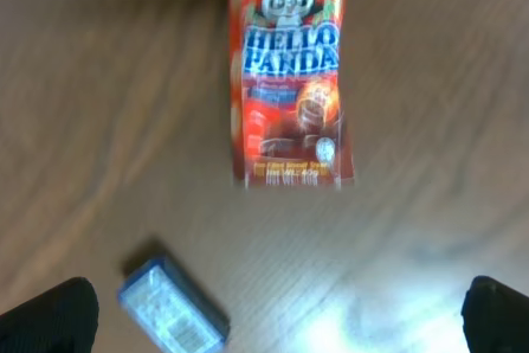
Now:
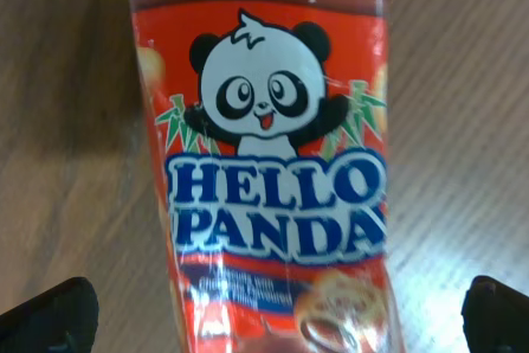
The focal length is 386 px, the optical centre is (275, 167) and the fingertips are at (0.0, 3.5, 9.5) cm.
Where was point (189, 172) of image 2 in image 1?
[254, 32]
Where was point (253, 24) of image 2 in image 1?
out of view
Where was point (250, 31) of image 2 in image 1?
out of view
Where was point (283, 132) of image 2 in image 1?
[297, 13]
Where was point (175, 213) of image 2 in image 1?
[246, 52]
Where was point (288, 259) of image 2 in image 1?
[295, 72]
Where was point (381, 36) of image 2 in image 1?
out of view
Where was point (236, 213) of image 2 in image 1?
[273, 54]
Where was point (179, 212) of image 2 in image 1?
[248, 51]
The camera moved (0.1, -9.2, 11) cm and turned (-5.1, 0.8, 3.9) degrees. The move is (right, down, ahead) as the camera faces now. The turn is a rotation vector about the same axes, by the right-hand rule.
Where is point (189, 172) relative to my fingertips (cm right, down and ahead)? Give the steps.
In image 1: (254, 32)
Lens distortion: small
With the camera's turn undone = (254, 32) rotated by (5.1, -0.8, -3.9) degrees = (237, -6)
Parallax in y = -6 - 172 = -178 px
Pixels from centre = -6 - 167 = -173 px
Depth = (focal length * move down - pixels from centre * move ahead) / parallax = (386 * (-9.2) - (-173) * 11) / (-178) = (-3551.2 - (-1903)) / (-178) = -1648.2 / (-178) = 9.3 cm
Right of the camera = (x - centre x) * depth / focal length = (189 - 275) * 9.3 / 386 = -2.1 cm
Down from the camera = (y - centre y) * depth / focal length = (172 - 167) * 9.3 / 386 = 0.1 cm
Offset = (right, down, depth) - fingertips = (-2.1, 0.1, 9.3) - (0.0, 3.5, 9.5) = (-2.1, -3.4, -0.2) cm
Would the fingertips close on that exact spot? no
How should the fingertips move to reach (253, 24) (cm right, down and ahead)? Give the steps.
In image 1: out of view, so can't triangulate
Depth: about 8.2 cm
Right of the camera = (x - centre x) * depth / focal length = (253 - 275) * 8.2 / 386 = -0.5 cm
Down from the camera = (y - centre y) * depth / focal length = (24 - 167) * 8.2 / 386 = -3.0 cm
Offset = (right, down, depth) - fingertips = (-0.5, -3.0, 8.2) - (0.0, 3.5, 9.5) = (-0.5, -6.5, -1.3) cm
Would the fingertips close on that exact spot? no
